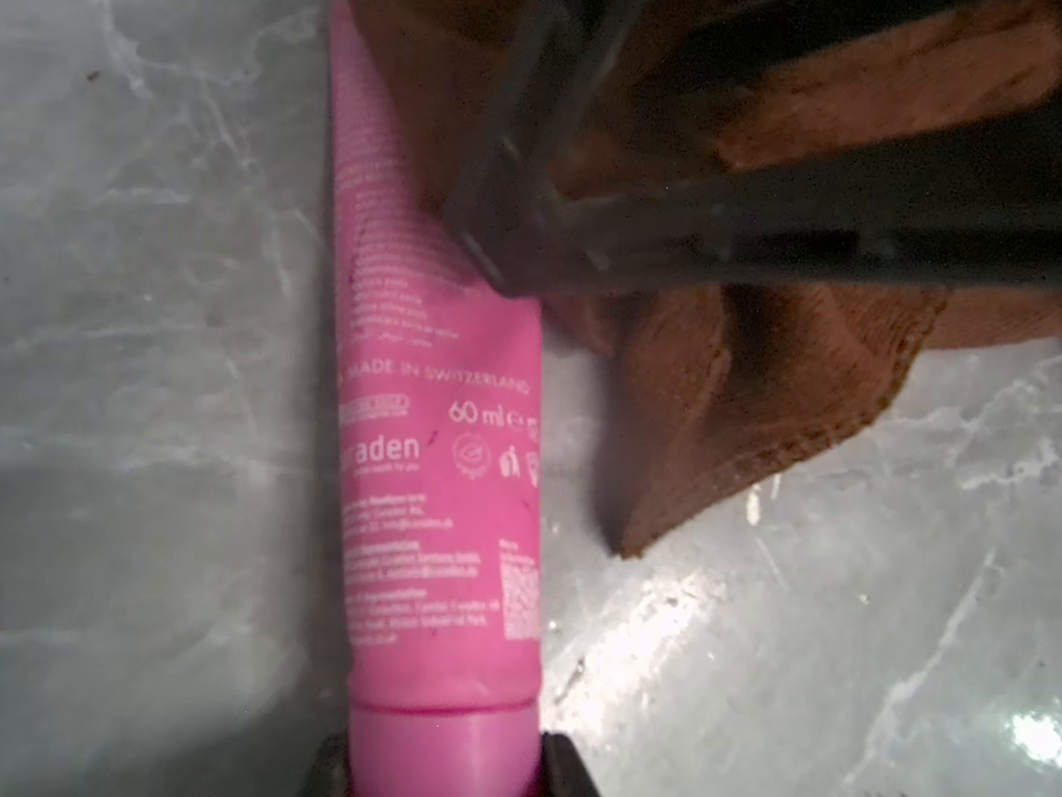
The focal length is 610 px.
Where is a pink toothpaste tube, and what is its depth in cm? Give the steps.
Location: (441, 348)
Edge pixels: (341, 461), (538, 457)
Apparent size = √((538 − 341)² + (461 − 457)²) = 197 px
True size ≈ 3.0 cm
Distance = focal length × true size ÷ apparent size = 610 × 3.0 ÷ 197 = 9.3 cm
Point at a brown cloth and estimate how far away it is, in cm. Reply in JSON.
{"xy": [752, 374], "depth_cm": 11.4}
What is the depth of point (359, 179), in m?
0.099
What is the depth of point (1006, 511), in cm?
14.2
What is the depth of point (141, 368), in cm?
10.6
